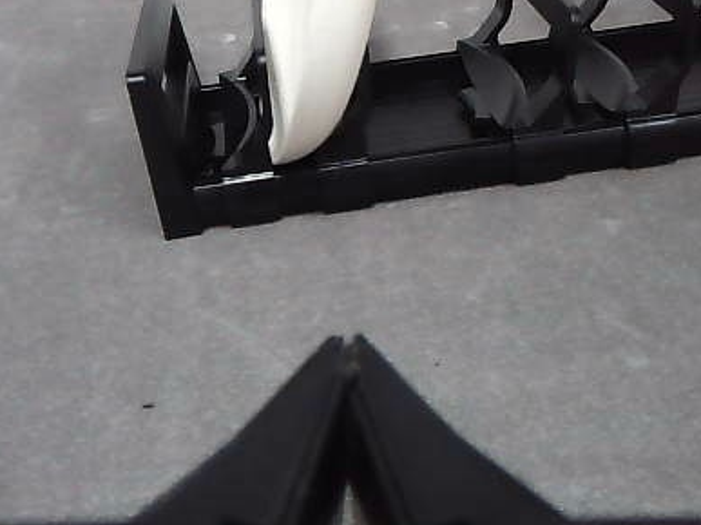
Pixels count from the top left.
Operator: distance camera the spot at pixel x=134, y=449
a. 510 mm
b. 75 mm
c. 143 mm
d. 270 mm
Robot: d
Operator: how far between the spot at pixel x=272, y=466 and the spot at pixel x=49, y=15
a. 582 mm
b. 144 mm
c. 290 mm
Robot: a
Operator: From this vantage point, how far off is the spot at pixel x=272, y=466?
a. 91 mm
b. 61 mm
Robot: a
